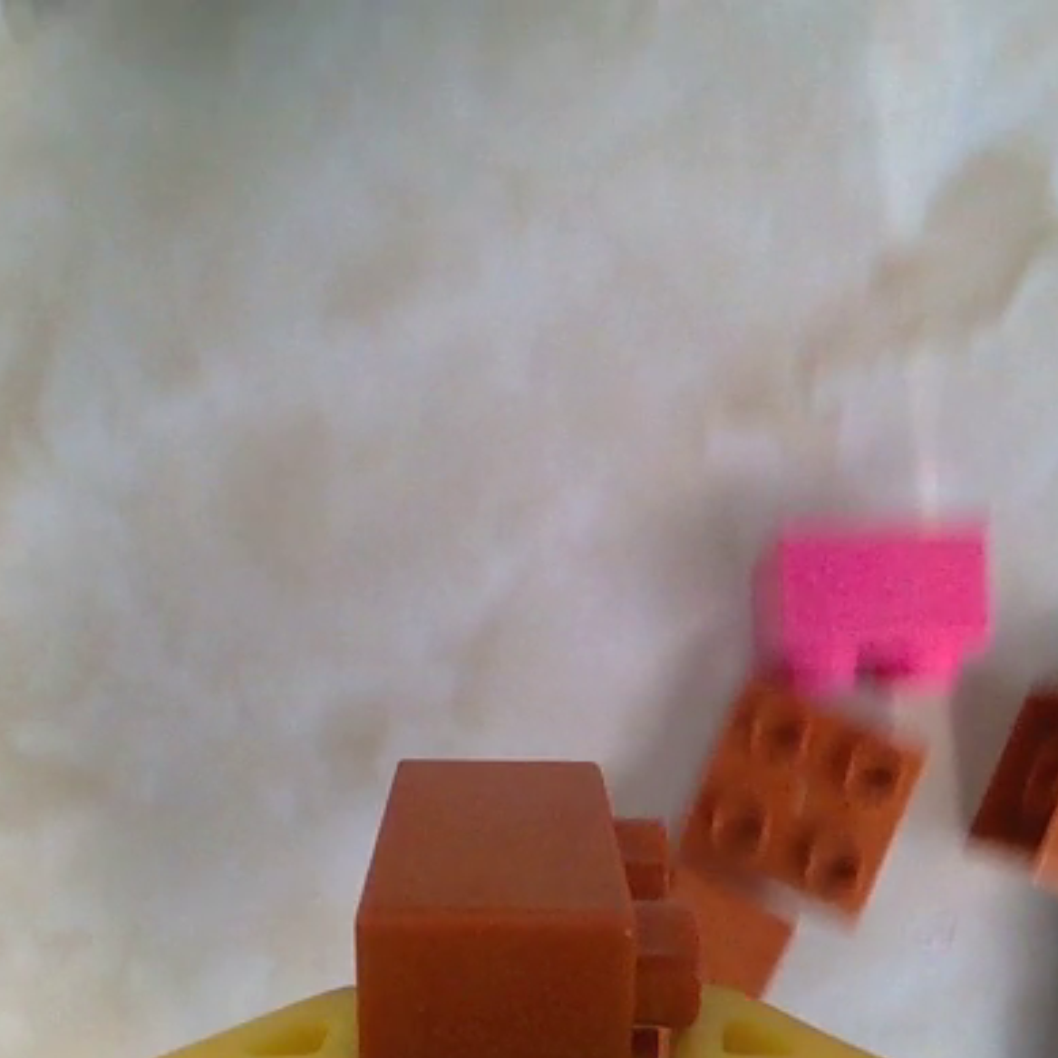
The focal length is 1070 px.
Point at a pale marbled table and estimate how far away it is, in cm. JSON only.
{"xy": [148, 545], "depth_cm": 20.7}
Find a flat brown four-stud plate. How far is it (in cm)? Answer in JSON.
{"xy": [806, 790], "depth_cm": 17.2}
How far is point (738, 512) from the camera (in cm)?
19.7
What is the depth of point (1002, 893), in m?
0.19
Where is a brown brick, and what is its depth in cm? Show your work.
Position in the image: (496, 1045)
Edge pixels: (357, 1025), (689, 1025)
Size in pixels = 689 - 357 = 332 px
Actual size ≈ 2.4 cm
Distance from the camera = focal length · actual size / size in pixels = 1070 · 2.4 / 332 = 7.7 cm
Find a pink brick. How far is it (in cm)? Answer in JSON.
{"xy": [874, 596], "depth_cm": 16.3}
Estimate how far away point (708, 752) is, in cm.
19.5
